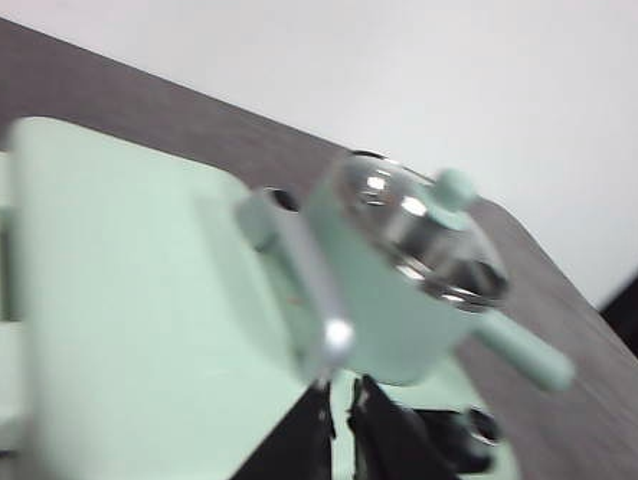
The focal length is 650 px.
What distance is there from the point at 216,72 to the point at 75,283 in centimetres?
53.0

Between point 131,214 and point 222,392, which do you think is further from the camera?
point 131,214

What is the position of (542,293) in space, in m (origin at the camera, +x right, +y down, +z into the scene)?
(0.332, 0.079, 0.961)

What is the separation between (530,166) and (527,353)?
74.5 centimetres

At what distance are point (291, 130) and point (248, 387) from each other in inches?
23.73

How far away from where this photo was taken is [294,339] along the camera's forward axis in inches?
14.42

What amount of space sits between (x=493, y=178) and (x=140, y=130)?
0.690 metres

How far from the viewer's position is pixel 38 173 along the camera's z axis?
1.178ft

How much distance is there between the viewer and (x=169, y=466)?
26.7 cm

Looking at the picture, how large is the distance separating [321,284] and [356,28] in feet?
1.803

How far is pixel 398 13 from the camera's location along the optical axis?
0.836m

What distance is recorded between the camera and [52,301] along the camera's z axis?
296mm

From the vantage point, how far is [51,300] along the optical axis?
11.68 inches

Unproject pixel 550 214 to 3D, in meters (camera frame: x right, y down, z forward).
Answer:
(0.459, -0.051, 1.279)

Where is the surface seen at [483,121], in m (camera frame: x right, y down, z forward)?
(0.262, -0.189, 1.035)

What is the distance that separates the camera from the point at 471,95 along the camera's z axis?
98.7cm

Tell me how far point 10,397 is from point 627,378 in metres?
0.846

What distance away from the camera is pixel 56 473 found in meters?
0.246

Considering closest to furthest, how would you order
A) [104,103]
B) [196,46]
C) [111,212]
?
[111,212]
[104,103]
[196,46]

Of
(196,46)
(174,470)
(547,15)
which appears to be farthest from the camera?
(547,15)

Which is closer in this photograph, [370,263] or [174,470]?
[174,470]

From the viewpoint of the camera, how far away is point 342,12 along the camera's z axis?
2.635ft

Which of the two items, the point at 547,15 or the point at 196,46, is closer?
the point at 196,46
